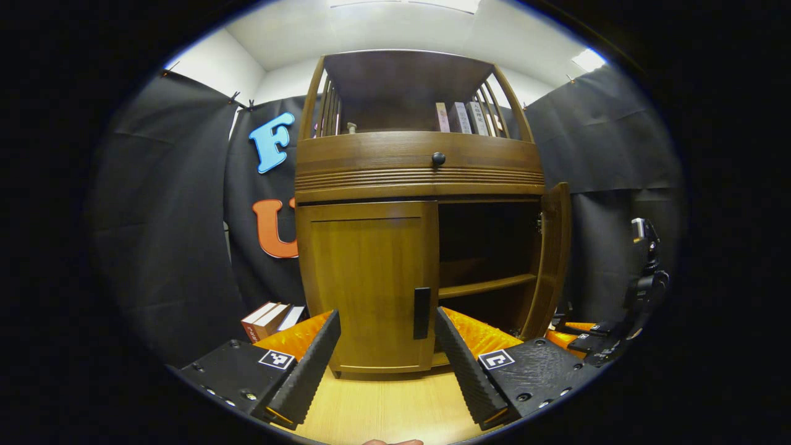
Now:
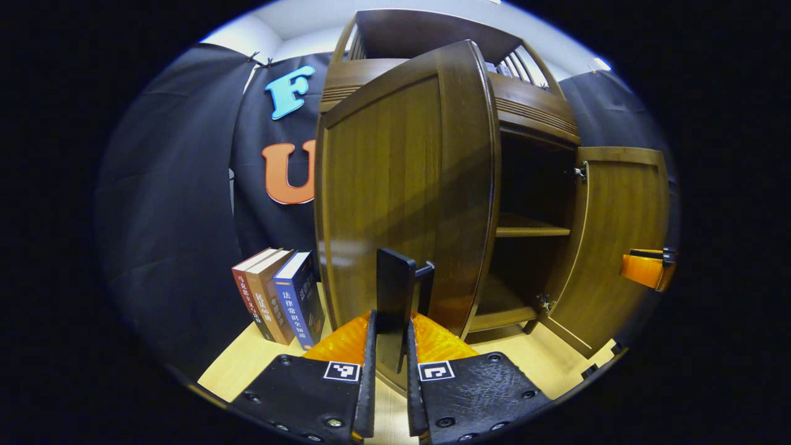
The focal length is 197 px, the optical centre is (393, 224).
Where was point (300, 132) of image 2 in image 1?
[285, 187]
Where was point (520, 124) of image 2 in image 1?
[475, 193]
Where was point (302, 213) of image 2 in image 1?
[294, 268]
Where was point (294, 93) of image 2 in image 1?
[276, 144]
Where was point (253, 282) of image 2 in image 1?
[260, 332]
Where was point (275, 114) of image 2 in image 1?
[261, 167]
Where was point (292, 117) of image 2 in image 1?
[277, 171]
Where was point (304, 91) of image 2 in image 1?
[286, 143]
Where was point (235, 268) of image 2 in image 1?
[243, 320]
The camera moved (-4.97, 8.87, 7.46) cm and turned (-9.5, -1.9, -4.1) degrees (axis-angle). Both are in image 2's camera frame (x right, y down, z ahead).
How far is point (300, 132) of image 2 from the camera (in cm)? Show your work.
Match in image 1: (285, 187)
Lens distortion: too large to triangulate
Estimated depth ≈ 66.1 cm
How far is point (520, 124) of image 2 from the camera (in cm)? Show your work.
Match in image 1: (475, 193)
Lens distortion: too large to triangulate
Estimated depth ≈ 25.2 cm
